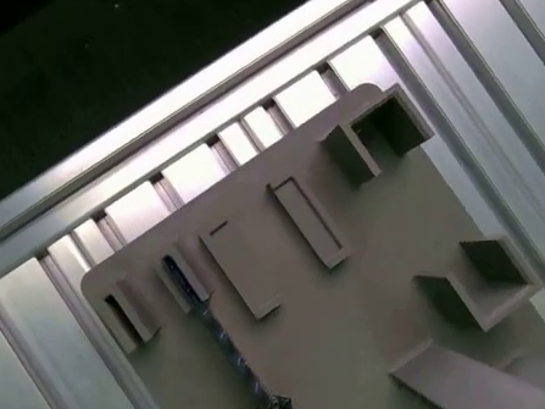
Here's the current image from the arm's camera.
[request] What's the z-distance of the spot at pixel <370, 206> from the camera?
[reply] 11.2 in or so.
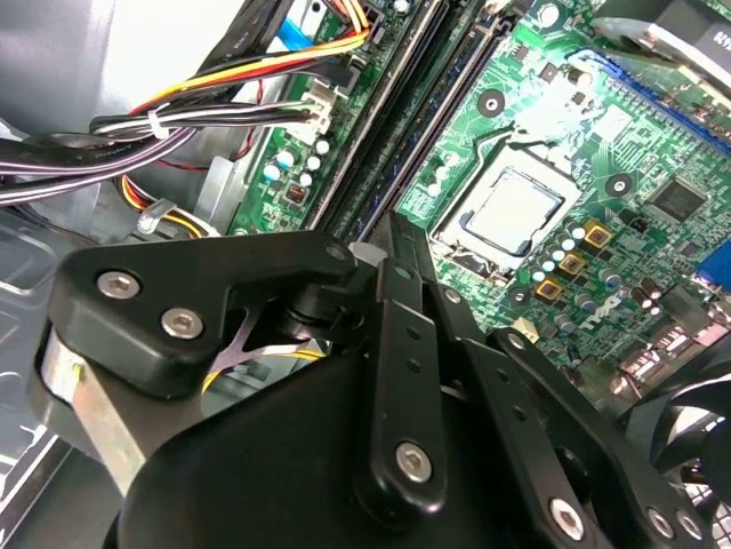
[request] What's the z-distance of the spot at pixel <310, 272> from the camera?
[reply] 4.1 in or so.
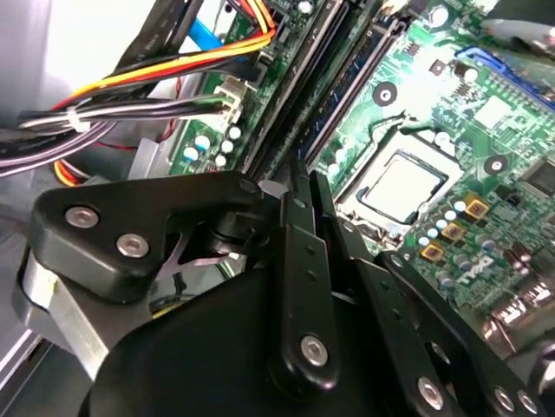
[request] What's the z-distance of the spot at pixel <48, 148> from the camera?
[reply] 5.2 in or so.
